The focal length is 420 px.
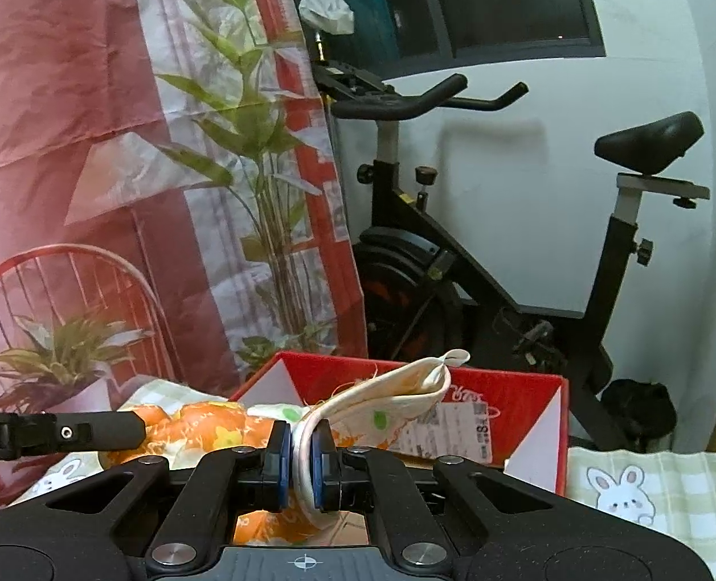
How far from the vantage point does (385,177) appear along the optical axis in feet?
3.419

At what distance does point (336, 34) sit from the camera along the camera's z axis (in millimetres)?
1277

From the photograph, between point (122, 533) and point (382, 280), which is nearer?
point (122, 533)

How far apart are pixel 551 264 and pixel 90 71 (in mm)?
1172

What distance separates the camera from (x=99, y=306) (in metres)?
0.607

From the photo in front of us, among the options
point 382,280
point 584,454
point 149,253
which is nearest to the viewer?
point 584,454

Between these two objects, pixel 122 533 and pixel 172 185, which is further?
pixel 172 185

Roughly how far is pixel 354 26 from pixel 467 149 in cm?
67.3

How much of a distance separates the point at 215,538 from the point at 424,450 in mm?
407

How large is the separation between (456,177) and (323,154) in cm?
46.1

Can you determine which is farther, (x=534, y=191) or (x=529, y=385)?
(x=534, y=191)

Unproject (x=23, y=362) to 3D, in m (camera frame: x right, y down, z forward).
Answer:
(-0.515, 0.101, 0.505)

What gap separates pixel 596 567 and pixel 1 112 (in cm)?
75.1

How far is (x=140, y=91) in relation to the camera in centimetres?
61.0

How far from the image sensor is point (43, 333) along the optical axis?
53.1 centimetres

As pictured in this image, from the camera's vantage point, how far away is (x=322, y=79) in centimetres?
93.3

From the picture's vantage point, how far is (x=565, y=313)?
89.4 centimetres

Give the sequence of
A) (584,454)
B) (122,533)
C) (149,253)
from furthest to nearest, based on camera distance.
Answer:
(149,253)
(584,454)
(122,533)

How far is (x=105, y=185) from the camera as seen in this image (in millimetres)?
591

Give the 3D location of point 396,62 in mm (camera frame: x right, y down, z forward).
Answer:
(155, -791, 1328)

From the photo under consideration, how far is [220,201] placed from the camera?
77.1 centimetres

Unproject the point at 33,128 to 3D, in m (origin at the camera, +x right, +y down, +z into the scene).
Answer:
(-0.481, -0.268, 0.479)

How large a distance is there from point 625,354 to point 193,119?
4.050ft
